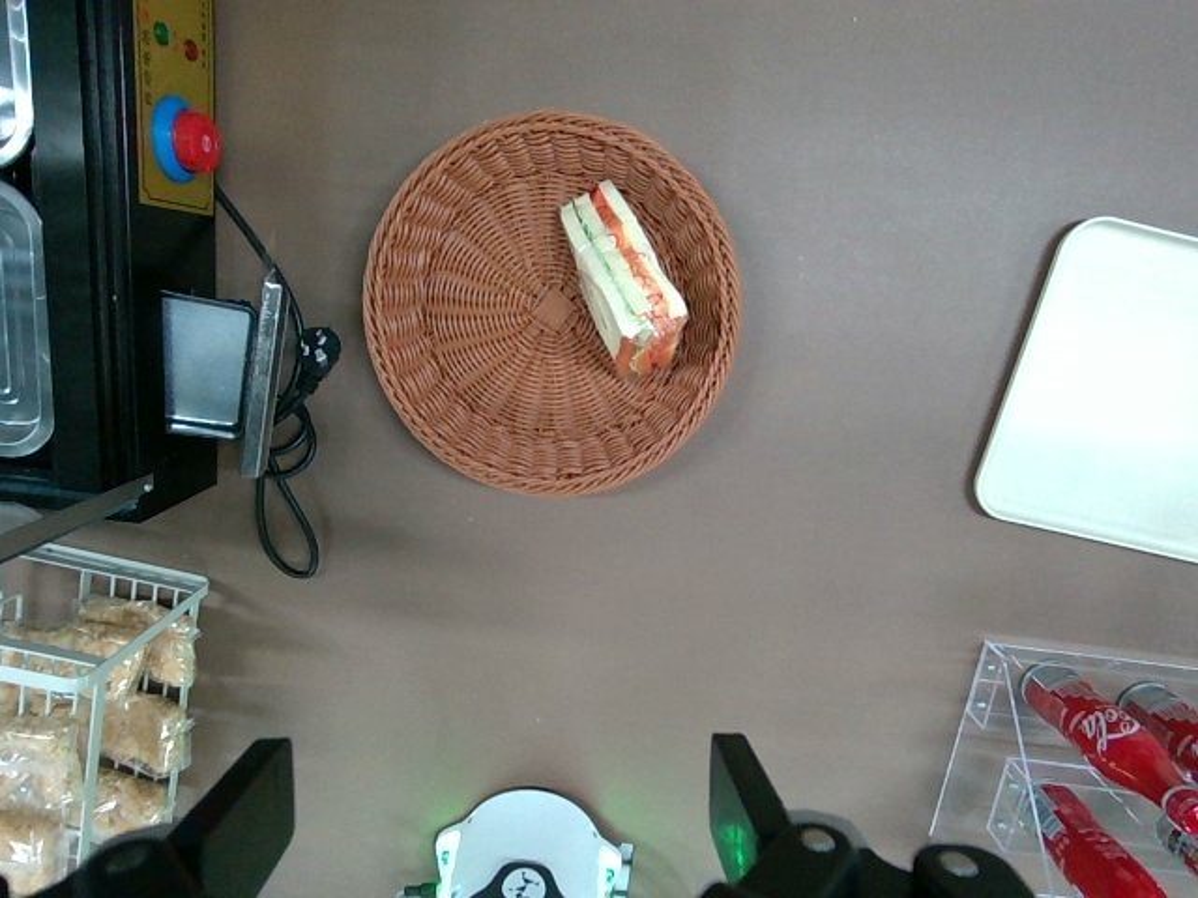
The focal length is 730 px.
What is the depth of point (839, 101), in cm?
58.0
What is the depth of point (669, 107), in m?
0.58
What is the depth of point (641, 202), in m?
0.58
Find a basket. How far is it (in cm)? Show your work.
Location: (468, 354)
Endpoints: (552, 111), (552, 494)
Size in pixels = 494 - 111 = 383 px
Real size ≈ 29.5 cm
Depth = focal length · real size / size in pixels = 730 · 29.5 / 383 = 56.2 cm
